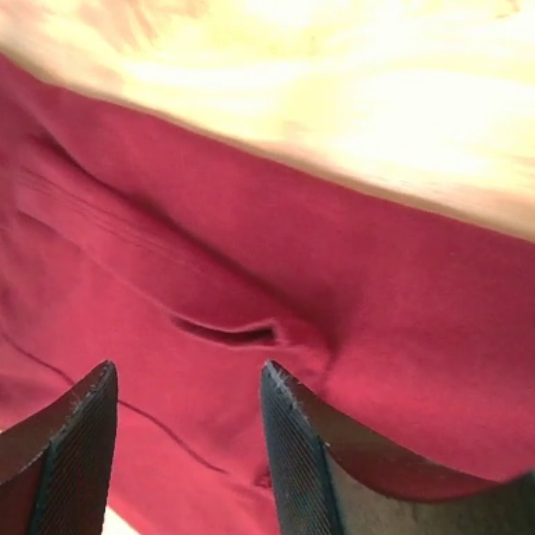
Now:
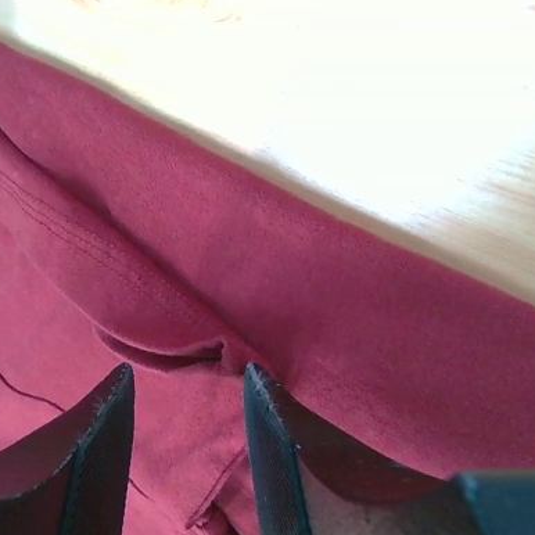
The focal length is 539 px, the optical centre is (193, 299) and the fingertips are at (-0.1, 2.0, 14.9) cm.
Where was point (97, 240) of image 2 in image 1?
[161, 241]
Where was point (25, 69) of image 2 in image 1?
[95, 109]
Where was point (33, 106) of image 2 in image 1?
[103, 137]
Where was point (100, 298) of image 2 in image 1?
[167, 289]
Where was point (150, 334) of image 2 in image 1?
[214, 315]
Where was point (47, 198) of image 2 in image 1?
[117, 212]
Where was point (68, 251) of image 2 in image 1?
[137, 253]
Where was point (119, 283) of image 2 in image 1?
[184, 275]
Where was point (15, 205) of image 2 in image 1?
[87, 222]
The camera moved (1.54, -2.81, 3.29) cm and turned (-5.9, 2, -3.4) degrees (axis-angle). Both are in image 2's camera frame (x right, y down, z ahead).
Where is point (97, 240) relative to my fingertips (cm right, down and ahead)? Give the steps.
Same point in image 1: (161, 241)
Lens distortion: small
Corrected for the turn = (161, 241) rotated by (5.9, -2, 3.4) degrees = (147, 181)
Disparity in y = 181 − 240 = -59 px
Pixels from centre = 181 − 299 = -118 px
Depth = (focal length × move down − pixels from centre × move ahead) ÷ disparity = (539 × (-2.81) − (-118) × 3.29) ÷ (-59) = (-1514.59 − (-388.22)) ÷ (-59) = -1126.37 ÷ (-59) = 19.1 cm
Right of the camera = (x − centre x) × depth ÷ focal length = (97 − 193) × 19.1 ÷ 539 = -3.4 cm
Down from the camera = (y − centre y) × depth ÷ focal length = (240 − 299) × 19.1 ÷ 539 = -2.1 cm
From the fingertips = (right, down, depth) − fingertips = (-3.4, -2.1, 19.1) − (-0.1, 2.0, 14.9) = (-3.3, -4.1, 4.2) cm
Would the fingertips close on that exact spot? no
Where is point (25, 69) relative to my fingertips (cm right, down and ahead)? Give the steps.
Same point in image 1: (95, 109)
Lens distortion: small
Corrected for the turn = (95, 109) rotated by (5.9, -2, 3.4) degrees = (84, 36)
Disparity in x = 84 − 25 = 59 px
Pixels from centre = 84 − 193 = -109 px
Depth = (focal length × move right − pixels from centre × move ahead) ÷ disparity = (539 × 1.54 − (-109) × 3.29) ÷ 59 = (830.06 − (-358.61)) ÷ 59 = 1188.67 ÷ 59 = 20.1 cm
Right of the camera = (x − centre x) × depth ÷ focal length = (25 − 193) × 20.1 ÷ 539 = -6.3 cm
Down from the camera = (y − centre y) × depth ÷ focal length = (69 − 299) × 20.1 ÷ 539 = -8.6 cm
From the fingertips = (right, down, depth) − fingertips = (-6.3, -8.6, 20.1) − (-0.1, 2.0, 14.9) = (-6.2, -10.6, 5.2) cm
Would the fingertips close on that exact spot? no
